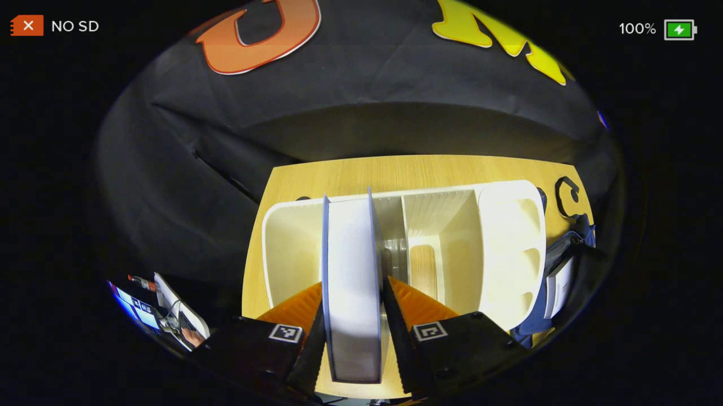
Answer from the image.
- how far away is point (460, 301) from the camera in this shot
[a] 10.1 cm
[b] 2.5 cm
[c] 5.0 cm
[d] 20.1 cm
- [d] 20.1 cm
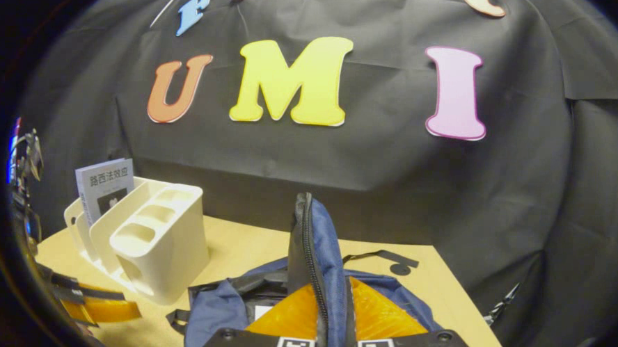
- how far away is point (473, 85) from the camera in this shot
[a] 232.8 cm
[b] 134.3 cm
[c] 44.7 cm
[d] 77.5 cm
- [c] 44.7 cm
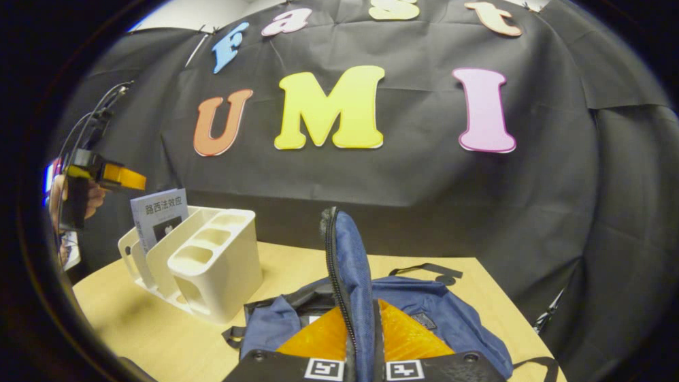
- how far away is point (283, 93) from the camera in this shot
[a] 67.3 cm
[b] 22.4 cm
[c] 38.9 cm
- [a] 67.3 cm
